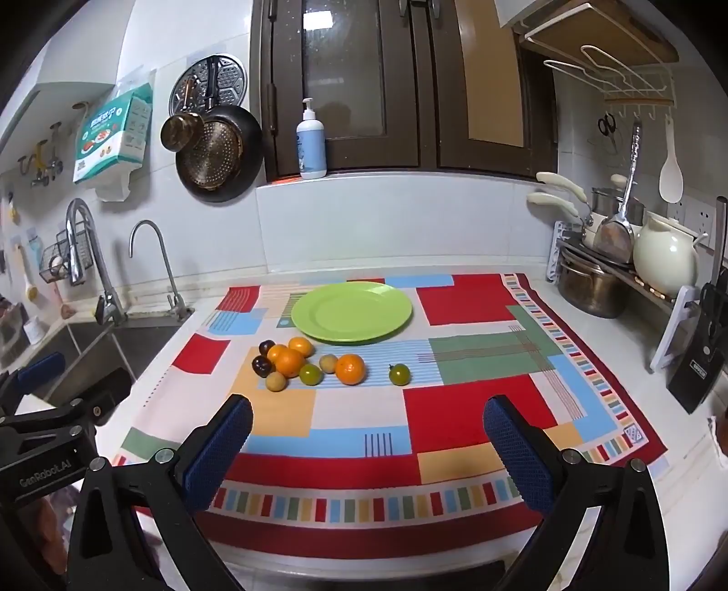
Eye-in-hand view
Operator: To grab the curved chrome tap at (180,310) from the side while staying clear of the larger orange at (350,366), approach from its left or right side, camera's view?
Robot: left
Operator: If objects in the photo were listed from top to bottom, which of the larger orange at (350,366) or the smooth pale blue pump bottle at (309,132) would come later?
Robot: the larger orange
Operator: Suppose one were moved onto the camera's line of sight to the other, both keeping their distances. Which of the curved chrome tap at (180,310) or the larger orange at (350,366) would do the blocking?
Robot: the larger orange
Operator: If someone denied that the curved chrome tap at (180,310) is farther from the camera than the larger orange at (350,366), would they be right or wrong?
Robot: wrong
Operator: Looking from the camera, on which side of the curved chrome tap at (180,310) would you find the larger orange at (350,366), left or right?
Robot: right
